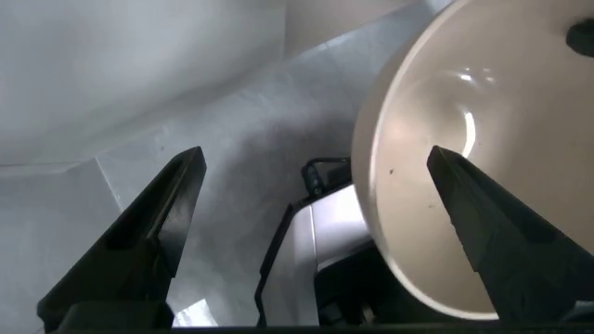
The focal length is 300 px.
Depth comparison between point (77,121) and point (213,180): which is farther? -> Point (213,180).
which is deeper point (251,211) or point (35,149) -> Point (251,211).
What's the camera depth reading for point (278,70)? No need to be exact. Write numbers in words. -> Sixty-one centimetres.
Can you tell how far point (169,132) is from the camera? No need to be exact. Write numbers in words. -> Sixty-one centimetres.
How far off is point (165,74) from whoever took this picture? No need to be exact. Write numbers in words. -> Thirty-two centimetres.
